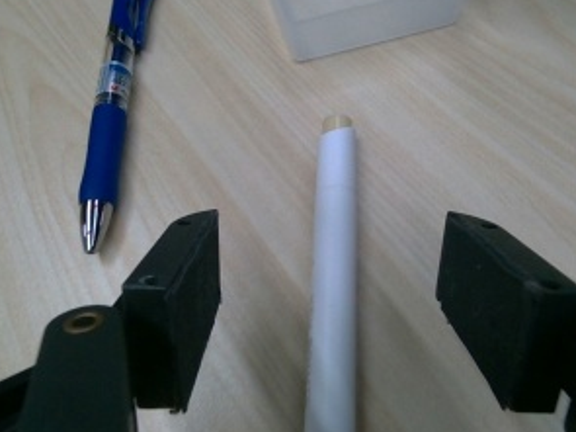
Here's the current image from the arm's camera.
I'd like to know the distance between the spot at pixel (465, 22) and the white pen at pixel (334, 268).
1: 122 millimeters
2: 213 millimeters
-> 1: 122 millimeters
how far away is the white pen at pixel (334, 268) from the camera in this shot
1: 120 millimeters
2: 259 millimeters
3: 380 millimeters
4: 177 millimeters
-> 1: 120 millimeters
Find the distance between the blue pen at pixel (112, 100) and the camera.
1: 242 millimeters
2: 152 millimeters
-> 2: 152 millimeters
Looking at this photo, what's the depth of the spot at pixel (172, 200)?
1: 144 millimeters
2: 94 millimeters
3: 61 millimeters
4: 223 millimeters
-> 1: 144 millimeters
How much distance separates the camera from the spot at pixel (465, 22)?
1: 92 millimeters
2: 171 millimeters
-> 2: 171 millimeters
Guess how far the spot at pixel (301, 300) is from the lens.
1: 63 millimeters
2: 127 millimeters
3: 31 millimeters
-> 2: 127 millimeters
